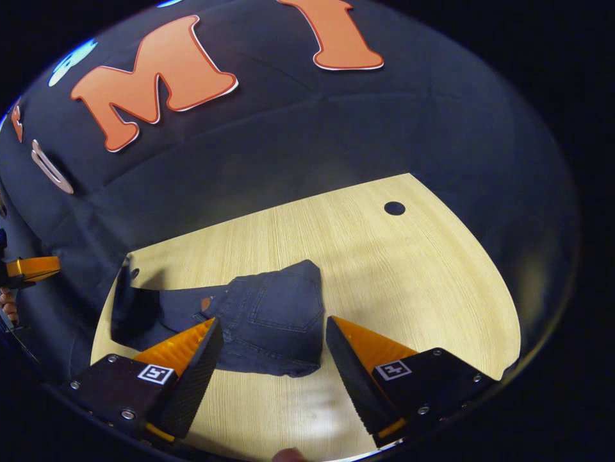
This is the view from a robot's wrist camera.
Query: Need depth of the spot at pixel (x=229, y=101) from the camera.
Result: About 0.304m
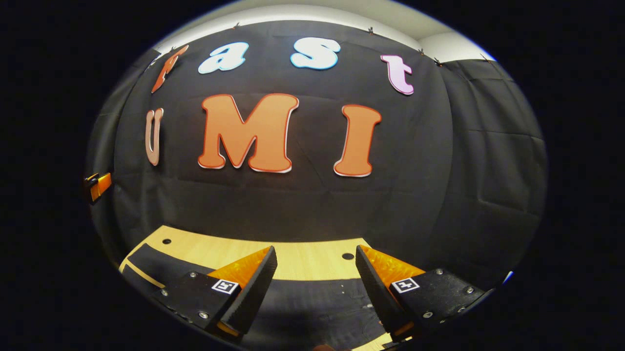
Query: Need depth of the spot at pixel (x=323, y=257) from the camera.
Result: About 0.577m
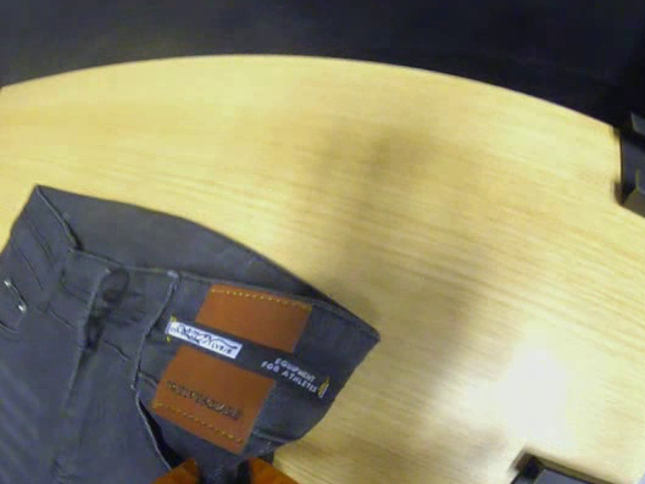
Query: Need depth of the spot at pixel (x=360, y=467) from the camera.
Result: About 0.153m
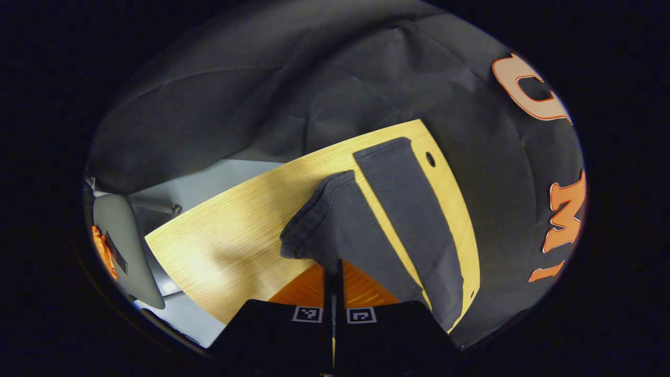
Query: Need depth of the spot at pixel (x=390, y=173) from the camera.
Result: About 0.341m
